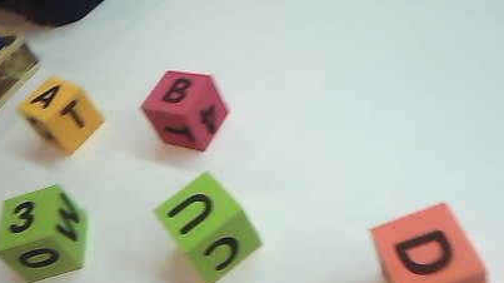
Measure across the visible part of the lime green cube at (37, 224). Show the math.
True span ≈ 7.0 cm
Edge pixels: (28, 192), (53, 275)
Span in the image = sqrt((53 - 28)^2 + (275 - 192)^2) = 87 px
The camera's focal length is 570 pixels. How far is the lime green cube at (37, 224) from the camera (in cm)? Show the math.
Distance from the camera = focal length * true span / span in the image = 570 * 7.0 / 87 = 45.9 cm
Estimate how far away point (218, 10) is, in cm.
67.7
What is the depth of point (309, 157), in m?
0.480
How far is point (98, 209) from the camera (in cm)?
50.9
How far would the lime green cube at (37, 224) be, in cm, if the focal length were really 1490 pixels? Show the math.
Distance from the camera = focal length * true span / span in the image = 1490 * 7.0 / 87 = 119.9 cm
